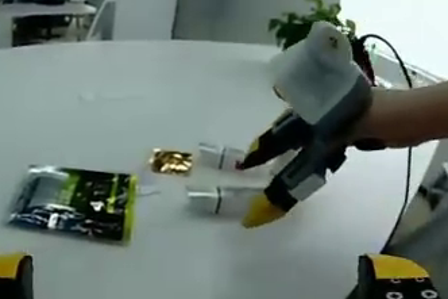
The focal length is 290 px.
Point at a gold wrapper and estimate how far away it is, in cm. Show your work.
Position in the image: (168, 163)
Edges: (150, 160), (192, 163)
Size in the image = √((192 − 150)² + (163 − 160)²) = 42 px
Real size ≈ 6.5 cm
Distance from the camera = focal length × real size / size in the image = 290 × 6.5 / 42 = 44.9 cm
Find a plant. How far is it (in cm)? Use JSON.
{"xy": [290, 27], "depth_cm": 105.2}
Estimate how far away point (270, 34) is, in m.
2.88
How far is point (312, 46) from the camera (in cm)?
19.6
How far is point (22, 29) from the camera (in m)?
2.74
